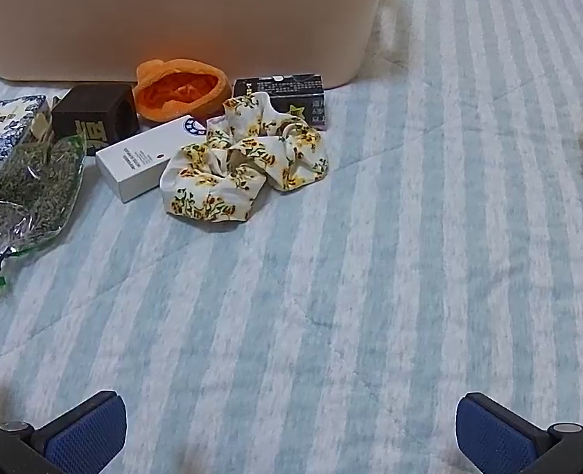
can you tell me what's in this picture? a few small boxes, floral scrunchies, a fuzzy orange item and a clear bag of dried greenery sit on a blue and white striped cloth in front of a pale bin, with two gripper fingers at the bottom.
What is the distance between the camera and pixel (499, 332)? About 23.1 cm.
Quick one: depth of the floral scrunchie at (246, 158)? About 26.0 cm.
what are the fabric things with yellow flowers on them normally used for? they look like scrunchies, which are used for tying back hair.
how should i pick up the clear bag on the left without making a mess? lift it gently and keep it upright, since the thin plastic could tear or spill the dried bits inside.
